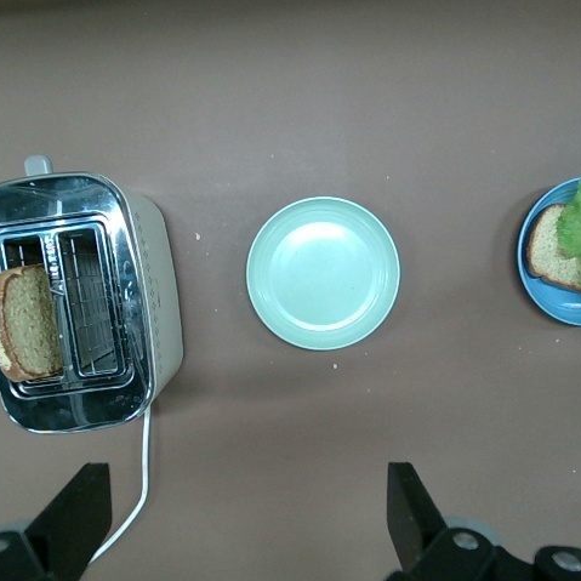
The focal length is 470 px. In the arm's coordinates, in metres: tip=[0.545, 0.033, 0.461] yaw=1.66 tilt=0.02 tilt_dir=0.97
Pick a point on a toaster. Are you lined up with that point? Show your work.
Toaster: pixel (100, 244)
Spot straight below the gripper: (268, 308)
Error right in the image ≈ -0.153 m
Error up in the image ≈ 0.085 m
Image right, in the arm's axes = (cos(yaw), sin(yaw)) = (cos(1.66), sin(1.66)) = (-0.089, 0.996)
Image up, in the arm's axes = (-sin(yaw), cos(yaw)) = (-0.996, -0.089)
Move = error right × image right + error up × image up = -0.153 × (-0.089, 0.996) + 0.085 × (-0.996, -0.089) = (-0.071, -0.160) m
Goal = tip + move = (0.545, 0.033) + (-0.071, -0.160) = (0.474, -0.127) m
Length of the move = √((-0.071)² + (-0.160)²) = 0.175 m
Lined up (within 0.02 m)? 0.175 ≥ 0.02, so no
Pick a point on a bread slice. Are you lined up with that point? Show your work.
Bread slice: pixel (22, 326)
Spot straight below the gripper: (268, 308)
Error right in the image ≈ -0.218 m
Error up in the image ≈ 0.012 m (measured parallel to the ground, though from here the point appears below the landing spot)
Image right, in the arm's axes = (cos(yaw), sin(yaw)) = (cos(1.66), sin(1.66)) = (-0.089, 0.996)
Image up, in the arm's axes = (-sin(yaw), cos(yaw)) = (-0.996, -0.089)
Move = error right × image right + error up × image up = -0.218 × (-0.089, 0.996) + 0.012 × (-0.996, -0.089) = (0.007, -0.218) m
Goal = tip + move = (0.545, 0.033) + (0.007, -0.218) = (0.552, -0.185) m
Length of the move = √(0.007² + (-0.218)²) = 0.218 m
Lined up (within 0.02 m)? 0.218 ≥ 0.02, so no
